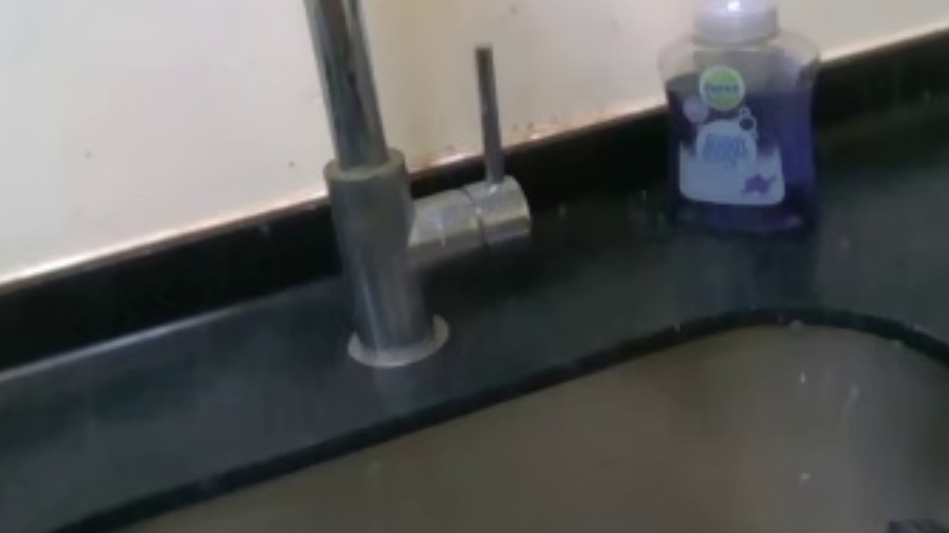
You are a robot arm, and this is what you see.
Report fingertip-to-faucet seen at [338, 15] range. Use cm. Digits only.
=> 32.0
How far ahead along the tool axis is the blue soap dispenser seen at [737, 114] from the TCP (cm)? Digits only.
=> 39.5
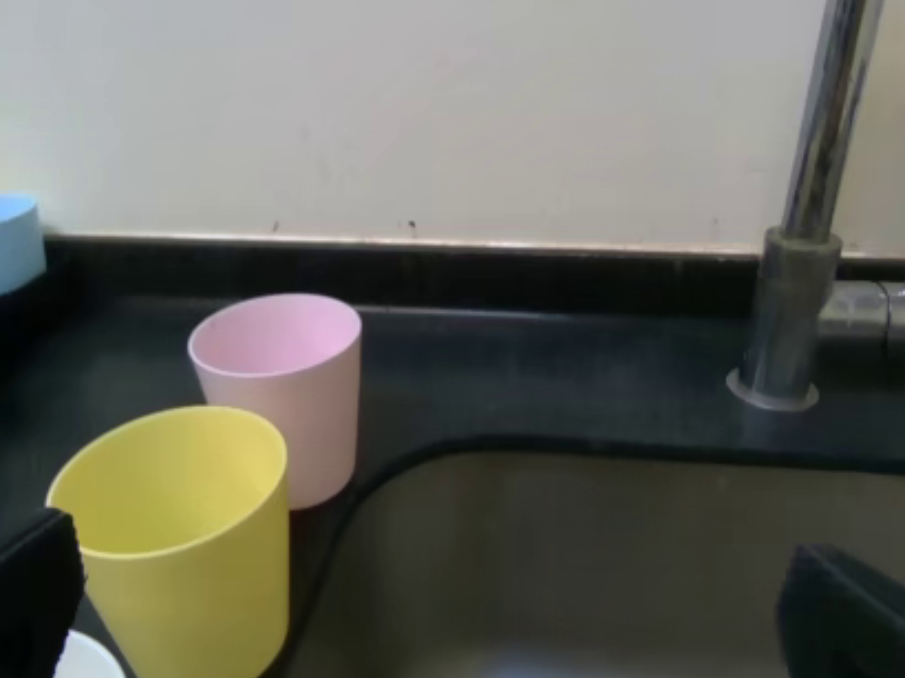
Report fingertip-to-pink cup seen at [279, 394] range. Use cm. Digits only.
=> 21.0
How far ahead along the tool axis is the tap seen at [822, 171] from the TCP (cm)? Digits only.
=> 28.4
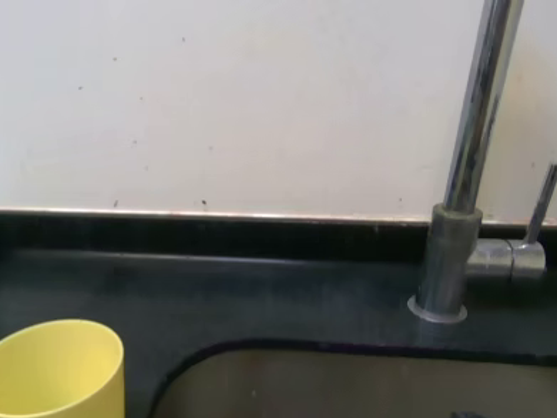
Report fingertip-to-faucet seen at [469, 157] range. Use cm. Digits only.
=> 34.3
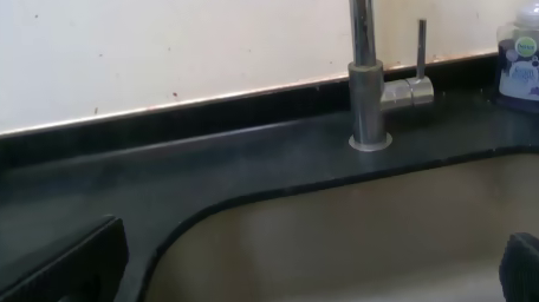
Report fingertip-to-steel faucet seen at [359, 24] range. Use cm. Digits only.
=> 32.1
